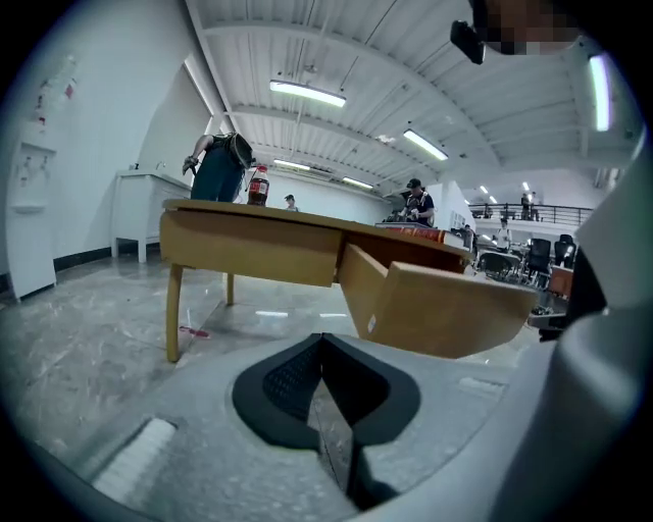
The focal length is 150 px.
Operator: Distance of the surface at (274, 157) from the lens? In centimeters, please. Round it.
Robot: About 444 cm.
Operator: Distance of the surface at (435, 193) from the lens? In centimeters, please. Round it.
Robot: About 405 cm.
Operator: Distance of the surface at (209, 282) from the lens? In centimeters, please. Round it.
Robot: About 93 cm.
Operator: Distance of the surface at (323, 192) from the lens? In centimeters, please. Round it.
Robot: About 531 cm.
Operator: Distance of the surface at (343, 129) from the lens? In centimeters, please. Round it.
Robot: About 287 cm.
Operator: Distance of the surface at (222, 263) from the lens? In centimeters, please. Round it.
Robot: About 28 cm.
